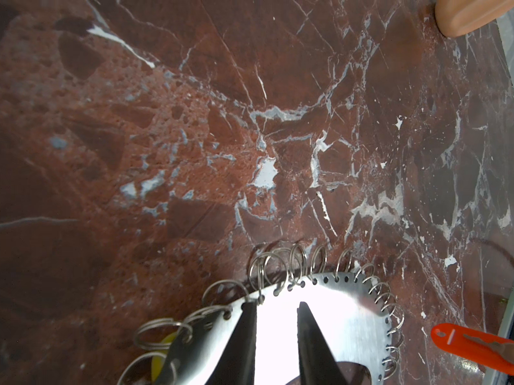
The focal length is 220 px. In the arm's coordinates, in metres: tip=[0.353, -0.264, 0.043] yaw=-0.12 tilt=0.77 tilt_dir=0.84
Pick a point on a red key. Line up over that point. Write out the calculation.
Red key: pixel (476, 346)
Going straight down, the gripper lands at: (246, 295)
Error right in the image ≈ 0.131 m
Error up in the image ≈ -0.034 m
Image right, in the arm's axes = (cos(yaw), sin(yaw)) = (cos(-0.12), sin(-0.12)) = (0.993, -0.120)
Image up, in the arm's axes = (-sin(yaw), cos(yaw)) = (0.120, 0.993)
Move = error right * image right + error up * image up = 0.131 * (0.993, -0.120) + (-0.034) * (0.120, 0.993) = (0.126, -0.049) m
New position = tip + move = (0.353, -0.264) + (0.126, -0.049) = (0.479, -0.313) m
Distance to move = sqrt(0.126^2 + (-0.049)^2) = 0.135 m
Lined up to begin with (within 0.02 m)? 0.135 >= 0.02, so no
